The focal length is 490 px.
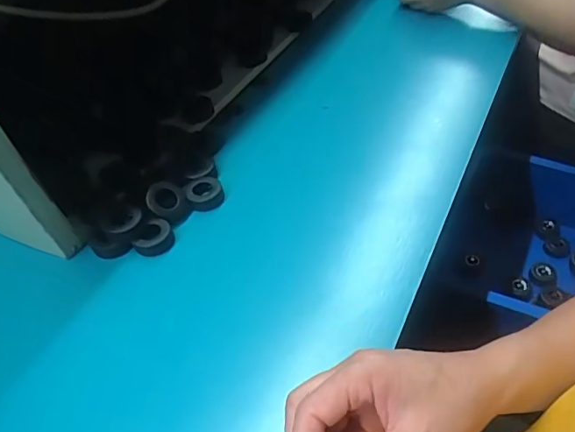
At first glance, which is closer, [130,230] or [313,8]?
[130,230]

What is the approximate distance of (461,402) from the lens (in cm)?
24.6

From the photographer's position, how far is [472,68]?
0.77 meters

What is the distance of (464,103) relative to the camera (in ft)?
2.54

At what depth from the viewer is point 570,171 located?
2.478ft

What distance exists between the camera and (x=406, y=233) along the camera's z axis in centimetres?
77.8

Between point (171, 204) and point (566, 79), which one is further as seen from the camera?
point (566, 79)

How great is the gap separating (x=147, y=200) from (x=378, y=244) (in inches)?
16.09

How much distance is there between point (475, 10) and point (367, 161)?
10.69 inches

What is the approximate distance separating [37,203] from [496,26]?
660 mm

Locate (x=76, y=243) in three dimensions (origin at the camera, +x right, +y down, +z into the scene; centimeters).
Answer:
(-19.9, 2.9, 49.5)

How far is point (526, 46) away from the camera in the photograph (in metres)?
0.75

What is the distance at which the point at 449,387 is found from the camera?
0.25 m

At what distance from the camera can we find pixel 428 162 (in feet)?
2.57

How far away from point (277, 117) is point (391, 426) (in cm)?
52.7

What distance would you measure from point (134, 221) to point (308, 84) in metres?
0.34

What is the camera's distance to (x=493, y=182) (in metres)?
0.77

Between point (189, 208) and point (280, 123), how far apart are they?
0.26 metres

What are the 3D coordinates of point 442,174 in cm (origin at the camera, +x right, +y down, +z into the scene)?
(25.2, -6.5, 78.1)

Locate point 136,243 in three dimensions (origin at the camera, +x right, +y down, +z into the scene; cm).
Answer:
(-13.9, 2.8, 47.7)

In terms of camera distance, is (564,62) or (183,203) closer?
(183,203)
